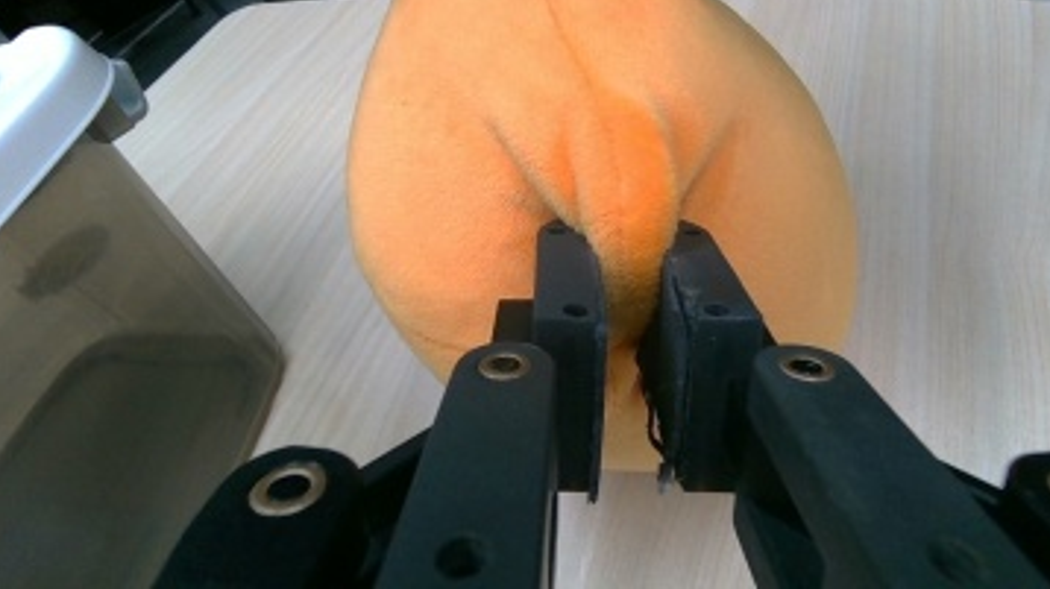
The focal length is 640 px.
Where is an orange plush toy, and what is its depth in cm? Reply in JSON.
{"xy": [582, 98], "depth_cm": 9.4}
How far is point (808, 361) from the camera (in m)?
0.073
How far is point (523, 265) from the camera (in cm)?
10.4
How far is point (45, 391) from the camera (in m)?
0.159
